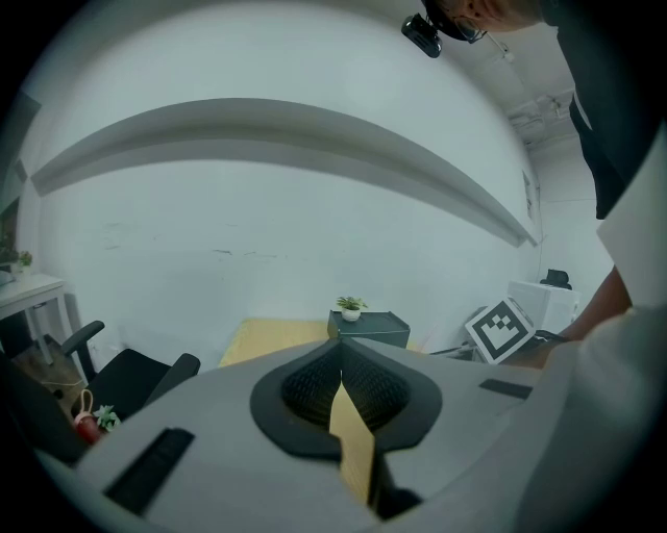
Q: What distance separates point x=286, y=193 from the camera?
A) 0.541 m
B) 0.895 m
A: A
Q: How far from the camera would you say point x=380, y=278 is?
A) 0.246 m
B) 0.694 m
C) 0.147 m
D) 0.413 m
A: B
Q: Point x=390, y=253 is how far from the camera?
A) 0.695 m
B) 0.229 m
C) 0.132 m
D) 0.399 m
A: A
